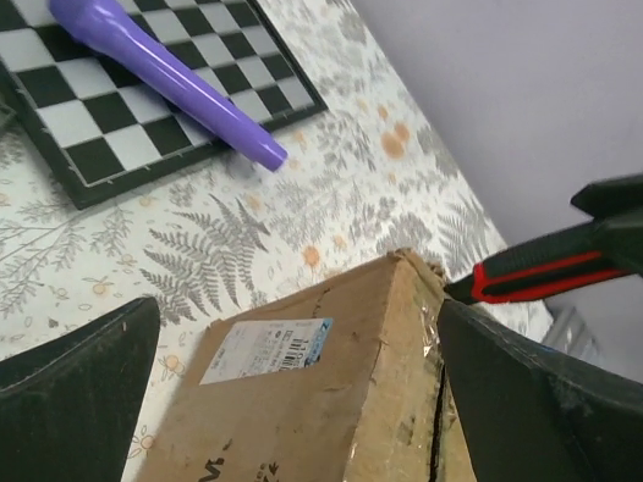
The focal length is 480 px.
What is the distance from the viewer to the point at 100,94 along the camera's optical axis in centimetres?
39.8

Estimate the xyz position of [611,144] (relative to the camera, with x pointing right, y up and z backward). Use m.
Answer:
(0.376, 0.125, -0.632)

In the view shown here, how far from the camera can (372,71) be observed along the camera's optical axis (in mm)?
690

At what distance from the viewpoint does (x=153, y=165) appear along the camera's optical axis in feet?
1.33

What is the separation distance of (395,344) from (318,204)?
326 millimetres

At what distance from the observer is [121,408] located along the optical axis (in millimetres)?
116

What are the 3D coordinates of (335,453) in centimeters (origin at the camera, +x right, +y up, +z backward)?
(0.5, -8.4, -18.6)

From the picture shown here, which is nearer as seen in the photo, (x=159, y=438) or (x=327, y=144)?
(x=159, y=438)

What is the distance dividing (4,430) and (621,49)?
2.324 ft

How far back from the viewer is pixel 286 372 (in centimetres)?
25.4

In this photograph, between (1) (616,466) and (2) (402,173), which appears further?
(2) (402,173)

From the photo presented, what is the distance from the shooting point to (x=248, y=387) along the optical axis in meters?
0.28

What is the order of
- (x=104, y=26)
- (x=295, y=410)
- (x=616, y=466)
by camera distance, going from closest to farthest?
(x=616, y=466)
(x=295, y=410)
(x=104, y=26)

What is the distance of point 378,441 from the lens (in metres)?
0.19

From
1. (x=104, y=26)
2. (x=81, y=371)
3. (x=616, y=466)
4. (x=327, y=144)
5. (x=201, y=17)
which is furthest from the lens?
(x=327, y=144)

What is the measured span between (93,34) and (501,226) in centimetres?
62.4

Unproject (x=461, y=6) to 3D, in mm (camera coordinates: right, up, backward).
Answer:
(195, 327, -678)

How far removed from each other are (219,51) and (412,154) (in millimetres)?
299

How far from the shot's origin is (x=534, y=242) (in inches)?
9.01

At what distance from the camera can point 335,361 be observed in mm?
227

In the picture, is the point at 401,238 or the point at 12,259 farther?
the point at 401,238

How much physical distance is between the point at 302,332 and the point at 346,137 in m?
0.38

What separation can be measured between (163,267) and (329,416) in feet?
0.79
